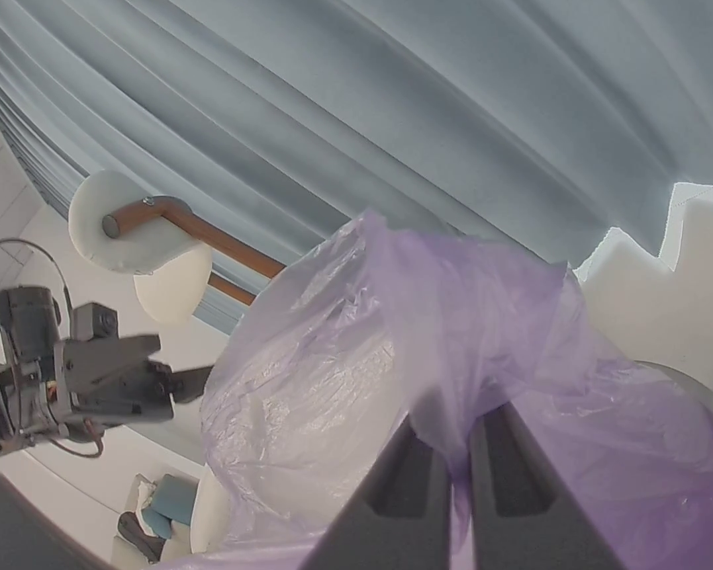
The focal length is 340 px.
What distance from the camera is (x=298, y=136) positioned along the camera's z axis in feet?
2.060

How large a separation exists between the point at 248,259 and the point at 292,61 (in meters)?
0.293

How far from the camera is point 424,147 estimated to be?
0.484 m

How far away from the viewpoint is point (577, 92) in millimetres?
342

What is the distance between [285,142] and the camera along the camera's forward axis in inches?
25.36

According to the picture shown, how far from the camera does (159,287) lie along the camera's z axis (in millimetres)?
699

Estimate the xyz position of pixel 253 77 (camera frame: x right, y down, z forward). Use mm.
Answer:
(-178, -310, 486)

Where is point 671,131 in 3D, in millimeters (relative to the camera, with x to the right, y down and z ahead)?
(416, -194, 300)

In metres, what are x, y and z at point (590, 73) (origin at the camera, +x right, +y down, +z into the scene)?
(0.300, -0.278, 0.325)

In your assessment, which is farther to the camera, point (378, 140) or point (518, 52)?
point (378, 140)

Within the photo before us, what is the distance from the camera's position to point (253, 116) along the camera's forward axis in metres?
0.619

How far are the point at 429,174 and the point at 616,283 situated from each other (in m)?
0.384

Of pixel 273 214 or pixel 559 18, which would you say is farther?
pixel 273 214

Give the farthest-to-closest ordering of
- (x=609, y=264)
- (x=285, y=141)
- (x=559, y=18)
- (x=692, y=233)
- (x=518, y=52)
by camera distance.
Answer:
(x=285, y=141) → (x=609, y=264) → (x=692, y=233) → (x=518, y=52) → (x=559, y=18)

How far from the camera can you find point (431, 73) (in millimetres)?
438

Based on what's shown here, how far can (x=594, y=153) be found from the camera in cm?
35.4

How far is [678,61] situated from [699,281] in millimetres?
322

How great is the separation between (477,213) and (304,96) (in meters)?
0.341

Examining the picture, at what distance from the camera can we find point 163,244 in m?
0.445

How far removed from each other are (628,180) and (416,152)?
0.328 meters

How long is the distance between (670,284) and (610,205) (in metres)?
0.176

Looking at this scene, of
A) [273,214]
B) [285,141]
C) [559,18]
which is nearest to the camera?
[559,18]

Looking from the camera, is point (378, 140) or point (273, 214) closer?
point (378, 140)
